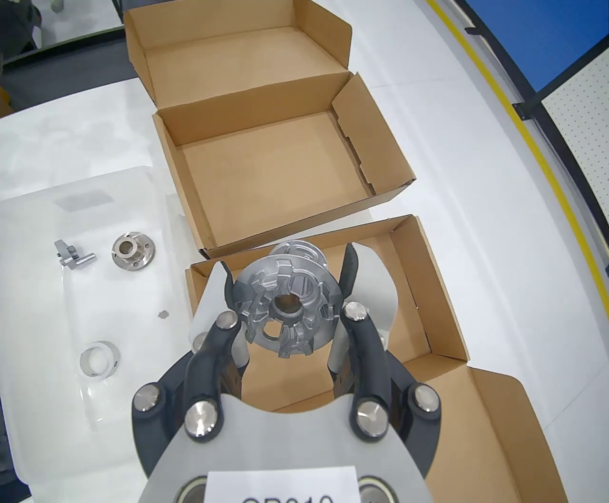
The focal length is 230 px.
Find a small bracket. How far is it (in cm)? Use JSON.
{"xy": [70, 255], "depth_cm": 30.0}
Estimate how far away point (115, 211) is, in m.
0.331
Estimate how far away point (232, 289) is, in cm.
11.3
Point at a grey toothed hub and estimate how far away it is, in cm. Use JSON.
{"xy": [288, 311], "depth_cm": 11.7}
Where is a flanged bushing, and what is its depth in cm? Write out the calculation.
Position in the image: (133, 251)
Edge pixels: (133, 232), (133, 271)
Span in pixels = 271 − 232 = 39 px
Physical span ≈ 5.5 cm
Distance = focal length × physical span ÷ span in pixels = 230 × 5.5 ÷ 39 = 32.4 cm
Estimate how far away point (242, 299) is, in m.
0.113
